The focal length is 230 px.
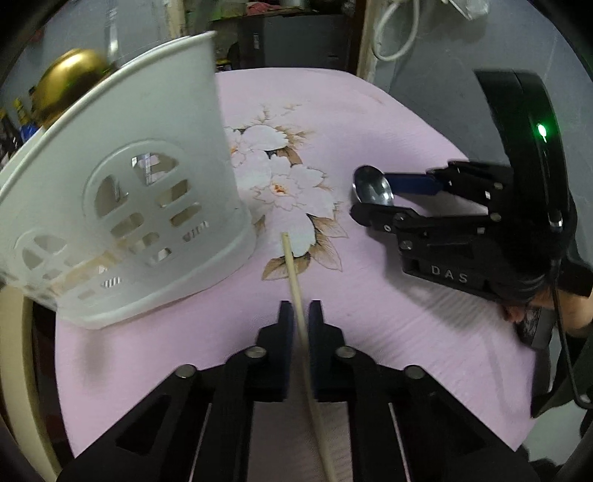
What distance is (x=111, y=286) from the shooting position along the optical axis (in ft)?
0.29

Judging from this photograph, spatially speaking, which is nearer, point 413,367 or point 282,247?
point 413,367

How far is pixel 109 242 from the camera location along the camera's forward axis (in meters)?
0.07

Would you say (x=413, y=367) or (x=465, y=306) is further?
(x=465, y=306)

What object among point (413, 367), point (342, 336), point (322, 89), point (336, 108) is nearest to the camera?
point (413, 367)

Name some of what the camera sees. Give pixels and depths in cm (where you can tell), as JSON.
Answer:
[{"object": "wooden chopstick", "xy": [293, 273], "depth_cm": 14.2}, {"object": "white slotted utensil holder", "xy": [130, 207], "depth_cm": 6.7}, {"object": "pink flowered tablecloth", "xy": [389, 121], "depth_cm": 24.8}, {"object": "gold ladle", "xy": [70, 77]}, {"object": "spoon", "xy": [372, 186], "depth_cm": 16.7}]

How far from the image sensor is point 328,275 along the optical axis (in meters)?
0.14

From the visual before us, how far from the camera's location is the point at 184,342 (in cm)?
11.8

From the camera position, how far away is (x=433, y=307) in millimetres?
133

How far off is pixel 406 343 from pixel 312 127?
9.07 inches

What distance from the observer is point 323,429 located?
0.312 ft

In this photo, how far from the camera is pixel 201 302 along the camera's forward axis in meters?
0.13

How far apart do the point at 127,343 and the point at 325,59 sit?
4.560 feet

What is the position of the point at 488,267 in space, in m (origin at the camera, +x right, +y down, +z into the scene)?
(0.086, 0.008, 0.076)

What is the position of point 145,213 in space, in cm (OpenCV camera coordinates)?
(-6.0, -1.5, 7.4)

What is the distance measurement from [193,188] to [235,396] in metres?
0.08

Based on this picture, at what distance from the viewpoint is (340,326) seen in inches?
5.02

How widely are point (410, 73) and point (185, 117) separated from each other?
100.5 centimetres
